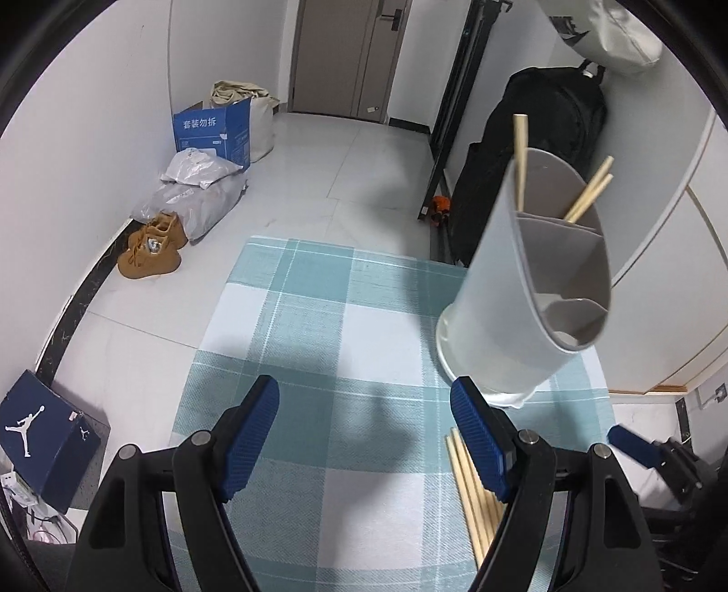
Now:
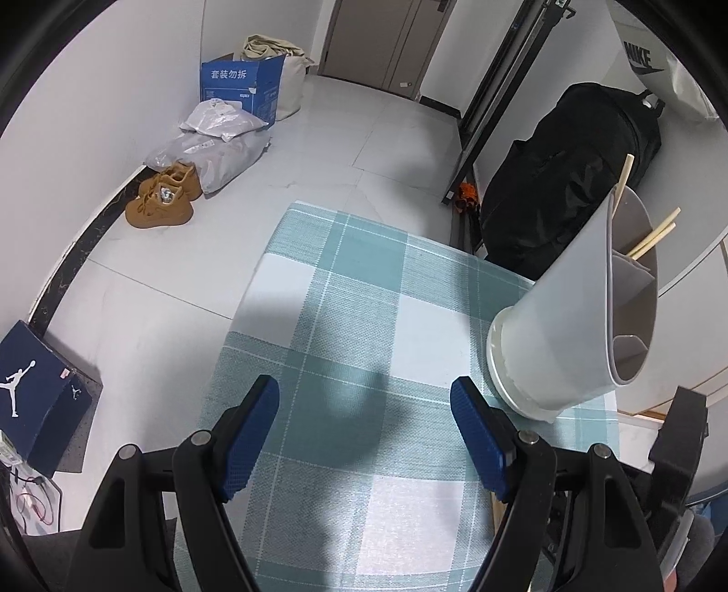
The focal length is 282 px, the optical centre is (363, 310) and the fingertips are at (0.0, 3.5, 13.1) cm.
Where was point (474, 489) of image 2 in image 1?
[437, 481]
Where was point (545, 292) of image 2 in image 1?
[474, 275]
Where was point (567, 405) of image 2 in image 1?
[530, 387]
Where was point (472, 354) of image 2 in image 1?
[423, 350]
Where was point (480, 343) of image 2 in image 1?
[432, 339]
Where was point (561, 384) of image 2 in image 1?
[514, 367]
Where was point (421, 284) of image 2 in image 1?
[368, 292]
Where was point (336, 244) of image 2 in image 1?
[287, 268]
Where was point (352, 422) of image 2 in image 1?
[306, 421]
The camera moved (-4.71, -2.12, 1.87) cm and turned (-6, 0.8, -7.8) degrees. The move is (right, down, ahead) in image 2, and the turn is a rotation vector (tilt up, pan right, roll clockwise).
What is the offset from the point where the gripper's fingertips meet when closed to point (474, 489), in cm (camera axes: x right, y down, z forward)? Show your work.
Match in image 1: (437, 481)
Lens distortion: too large to triangulate
Estimated depth ≈ 16.6 cm
Right of the camera ≈ 8.2 cm
Down from the camera ≈ 13.3 cm
Offset = (right, down, depth) − fingertips = (8.2, 13.3, 16.6) − (0.0, 3.5, 13.1) = (8.2, 9.8, 3.5) cm
Would closing now pinch that exact spot? no
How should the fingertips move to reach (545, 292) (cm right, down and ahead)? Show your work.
Match in image 1: (474, 275)
Lens distortion: too large to triangulate
Estimated depth ≈ 16.2 cm
Right of the camera ≈ 12.3 cm
Down from the camera ≈ -1.2 cm
Offset = (right, down, depth) − fingertips = (12.3, -1.2, 16.2) − (0.0, 3.5, 13.1) = (12.3, -4.7, 3.1) cm
Would closing now pinch that exact spot? no
